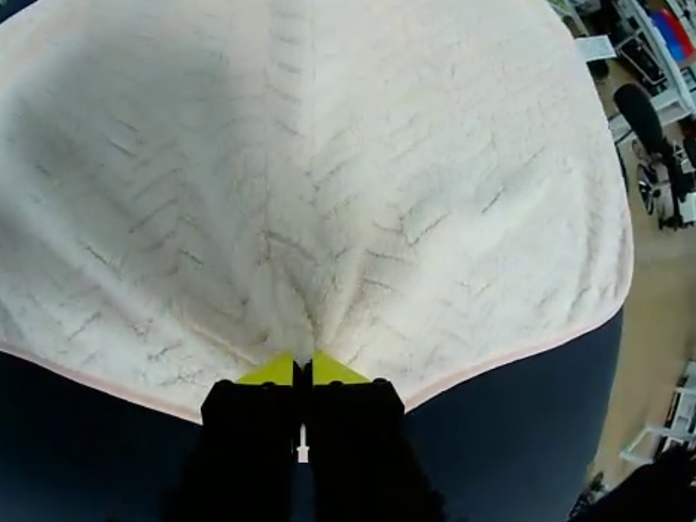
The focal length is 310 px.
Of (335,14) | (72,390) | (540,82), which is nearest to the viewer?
(72,390)

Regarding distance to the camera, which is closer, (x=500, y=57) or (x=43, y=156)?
(x=43, y=156)

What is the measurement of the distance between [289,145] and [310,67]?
0.182 feet

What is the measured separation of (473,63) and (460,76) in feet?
0.079

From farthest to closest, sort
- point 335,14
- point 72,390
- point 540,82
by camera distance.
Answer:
point 540,82 → point 335,14 → point 72,390

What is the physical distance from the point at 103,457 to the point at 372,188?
23.2cm

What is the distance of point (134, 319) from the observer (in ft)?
0.426

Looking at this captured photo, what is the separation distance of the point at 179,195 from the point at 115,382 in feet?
0.361

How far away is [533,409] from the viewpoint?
182 millimetres

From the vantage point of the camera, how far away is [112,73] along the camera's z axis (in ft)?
0.443

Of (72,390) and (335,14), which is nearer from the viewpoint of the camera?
(72,390)

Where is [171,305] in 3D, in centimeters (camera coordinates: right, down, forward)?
(-8.5, 2.3, 13.5)

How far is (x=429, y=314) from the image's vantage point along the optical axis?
0.535ft

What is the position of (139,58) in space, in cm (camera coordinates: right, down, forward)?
(-13.3, -13.4, 13.9)

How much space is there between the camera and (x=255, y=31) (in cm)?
15.4

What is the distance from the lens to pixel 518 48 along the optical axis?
200mm

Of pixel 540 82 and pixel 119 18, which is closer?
pixel 119 18

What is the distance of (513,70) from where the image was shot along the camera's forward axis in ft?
0.639

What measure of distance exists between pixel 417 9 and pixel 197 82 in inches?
6.88

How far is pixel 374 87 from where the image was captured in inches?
6.55

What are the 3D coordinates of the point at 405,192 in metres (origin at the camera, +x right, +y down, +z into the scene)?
(0.031, -0.036, 0.165)

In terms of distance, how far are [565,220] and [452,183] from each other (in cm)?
10.7

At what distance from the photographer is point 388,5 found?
0.580 ft
